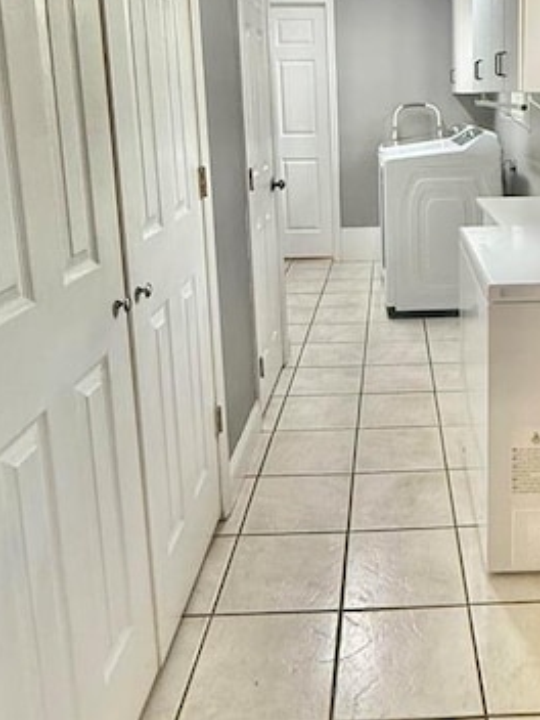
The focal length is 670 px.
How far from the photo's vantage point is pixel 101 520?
149cm

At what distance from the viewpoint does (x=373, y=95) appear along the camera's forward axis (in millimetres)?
5004

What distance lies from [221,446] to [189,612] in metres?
0.49

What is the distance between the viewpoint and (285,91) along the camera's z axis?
505 centimetres

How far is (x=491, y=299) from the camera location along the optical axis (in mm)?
1699

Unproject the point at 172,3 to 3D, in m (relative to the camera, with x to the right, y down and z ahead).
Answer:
(-0.26, -0.98, 1.74)

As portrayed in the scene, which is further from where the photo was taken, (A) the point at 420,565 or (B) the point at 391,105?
(B) the point at 391,105

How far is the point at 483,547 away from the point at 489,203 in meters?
1.58

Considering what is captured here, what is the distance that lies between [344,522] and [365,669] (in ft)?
1.91

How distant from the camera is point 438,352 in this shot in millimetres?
3523

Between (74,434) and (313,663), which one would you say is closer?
(74,434)

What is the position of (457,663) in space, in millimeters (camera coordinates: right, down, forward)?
(482, 714, 1750)

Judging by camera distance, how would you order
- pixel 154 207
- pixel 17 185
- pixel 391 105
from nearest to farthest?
pixel 17 185 < pixel 154 207 < pixel 391 105

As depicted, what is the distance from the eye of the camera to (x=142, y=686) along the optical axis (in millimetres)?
1761

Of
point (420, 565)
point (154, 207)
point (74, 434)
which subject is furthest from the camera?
point (420, 565)

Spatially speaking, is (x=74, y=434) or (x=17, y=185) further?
(x=74, y=434)

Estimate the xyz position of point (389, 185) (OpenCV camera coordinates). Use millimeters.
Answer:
(722, -1056, 3781)

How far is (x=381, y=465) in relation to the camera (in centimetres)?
261

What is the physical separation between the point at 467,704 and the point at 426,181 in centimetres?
279

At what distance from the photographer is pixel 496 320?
171 centimetres

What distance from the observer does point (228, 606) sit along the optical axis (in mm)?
2064

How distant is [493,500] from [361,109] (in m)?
4.00

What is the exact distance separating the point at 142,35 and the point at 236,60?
3.22ft
